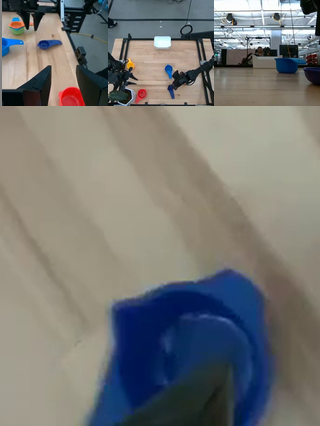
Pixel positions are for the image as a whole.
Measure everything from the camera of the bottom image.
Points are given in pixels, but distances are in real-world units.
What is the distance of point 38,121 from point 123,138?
38 mm

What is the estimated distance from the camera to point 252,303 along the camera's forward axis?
176 mm

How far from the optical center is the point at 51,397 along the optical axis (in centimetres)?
23.7

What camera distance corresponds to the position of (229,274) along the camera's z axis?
0.189 m

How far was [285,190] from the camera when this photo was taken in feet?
0.630

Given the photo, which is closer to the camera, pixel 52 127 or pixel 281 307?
pixel 281 307

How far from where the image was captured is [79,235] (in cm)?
23.1

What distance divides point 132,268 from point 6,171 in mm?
67

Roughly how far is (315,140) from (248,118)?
25 mm

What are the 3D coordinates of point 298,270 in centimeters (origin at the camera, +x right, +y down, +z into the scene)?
(4.5, 0.1, 19.0)

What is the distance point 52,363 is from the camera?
237mm

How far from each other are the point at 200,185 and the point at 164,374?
0.213 feet

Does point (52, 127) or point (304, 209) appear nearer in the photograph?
point (304, 209)

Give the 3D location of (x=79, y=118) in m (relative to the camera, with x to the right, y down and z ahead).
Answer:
(-0.028, -0.054, 0.232)

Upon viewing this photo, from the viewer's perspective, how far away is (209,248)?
8.08 inches

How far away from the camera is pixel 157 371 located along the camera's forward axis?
7.94 inches

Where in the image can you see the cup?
[190, 352]
